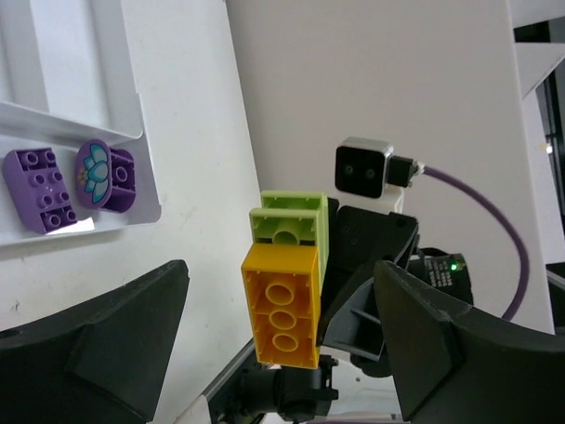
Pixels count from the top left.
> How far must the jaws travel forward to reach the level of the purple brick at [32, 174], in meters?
0.116 meters.
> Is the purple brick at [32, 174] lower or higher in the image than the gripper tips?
Higher.
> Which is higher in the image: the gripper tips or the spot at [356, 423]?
The gripper tips.
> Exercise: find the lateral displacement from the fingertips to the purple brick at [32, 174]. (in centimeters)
Left 19.0 centimeters.
